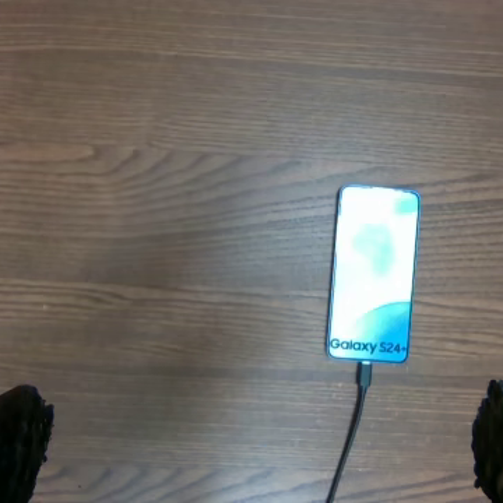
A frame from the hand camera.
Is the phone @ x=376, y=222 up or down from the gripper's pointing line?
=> down
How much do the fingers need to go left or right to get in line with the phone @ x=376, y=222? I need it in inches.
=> 3.9 right
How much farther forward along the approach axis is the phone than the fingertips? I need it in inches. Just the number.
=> 12.3
